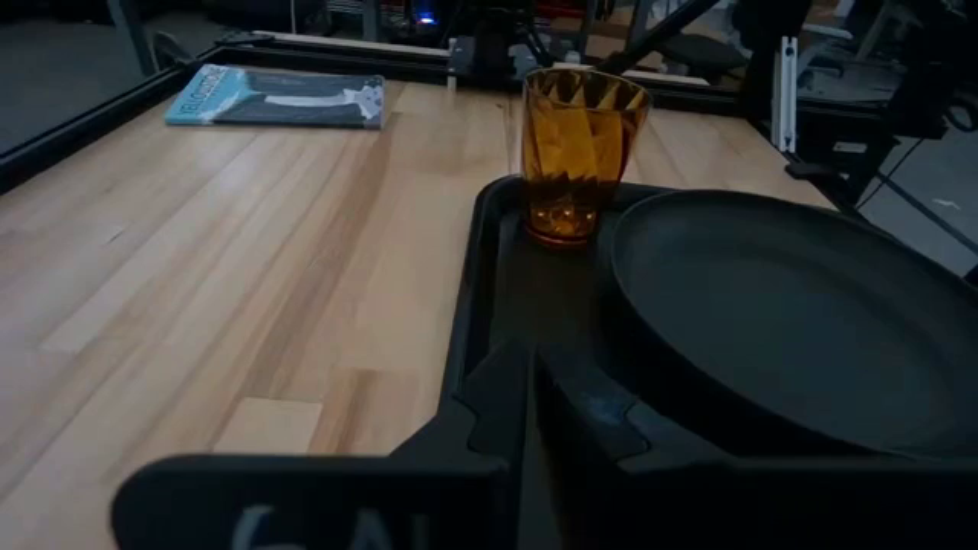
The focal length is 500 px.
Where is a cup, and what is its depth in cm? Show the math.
Location: (581, 153)
Opposite edges: (582, 241), (587, 68)
Apparent size = √((587 - 582)² + (241 - 68)²) = 173 px
Actual size ≈ 13.0 cm
Distance from the camera = focal length · actual size / apparent size = 500 · 13.0 / 173 = 37.6 cm
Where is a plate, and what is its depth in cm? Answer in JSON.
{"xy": [795, 306], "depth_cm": 37.4}
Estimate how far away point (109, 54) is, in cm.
325.9
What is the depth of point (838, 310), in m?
0.374
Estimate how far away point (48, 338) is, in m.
0.269
